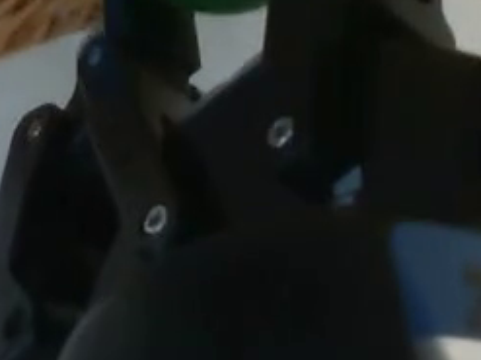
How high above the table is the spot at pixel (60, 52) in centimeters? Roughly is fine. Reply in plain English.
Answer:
Its height is 0 centimetres.
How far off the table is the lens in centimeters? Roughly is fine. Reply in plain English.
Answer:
It's 32 centimetres up.
